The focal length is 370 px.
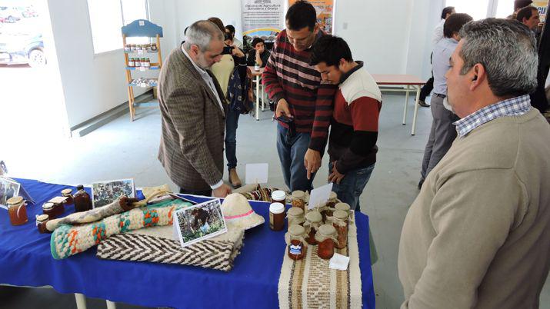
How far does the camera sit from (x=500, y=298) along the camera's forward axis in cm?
87

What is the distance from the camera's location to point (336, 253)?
4.61ft

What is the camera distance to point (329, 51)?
1.69 m

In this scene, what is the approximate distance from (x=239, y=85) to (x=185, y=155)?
1.66 m

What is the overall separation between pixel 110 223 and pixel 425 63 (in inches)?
275

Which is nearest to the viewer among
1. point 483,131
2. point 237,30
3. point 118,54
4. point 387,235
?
point 483,131

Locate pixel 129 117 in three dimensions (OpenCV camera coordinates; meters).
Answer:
(-2.22, -0.56, 5.71)

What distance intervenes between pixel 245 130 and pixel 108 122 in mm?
2022

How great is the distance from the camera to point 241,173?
3.78 m

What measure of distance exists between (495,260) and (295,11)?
1.45 meters

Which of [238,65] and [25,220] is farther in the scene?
[238,65]

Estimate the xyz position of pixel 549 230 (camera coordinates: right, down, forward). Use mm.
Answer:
(626, 175, 854)

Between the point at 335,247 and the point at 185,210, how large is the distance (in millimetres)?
594

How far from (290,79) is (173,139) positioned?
2.47 ft

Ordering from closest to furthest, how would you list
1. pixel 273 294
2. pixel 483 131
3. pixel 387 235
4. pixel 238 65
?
pixel 483 131, pixel 273 294, pixel 387 235, pixel 238 65

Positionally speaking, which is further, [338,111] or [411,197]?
[411,197]

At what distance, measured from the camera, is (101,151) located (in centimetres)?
428

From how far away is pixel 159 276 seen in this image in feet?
4.44

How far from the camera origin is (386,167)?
12.7 ft

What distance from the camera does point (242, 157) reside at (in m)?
4.18

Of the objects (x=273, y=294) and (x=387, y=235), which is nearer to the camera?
(x=273, y=294)

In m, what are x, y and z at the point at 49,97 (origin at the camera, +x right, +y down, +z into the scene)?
(-2.79, -0.71, 4.63)

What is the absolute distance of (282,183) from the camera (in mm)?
3490
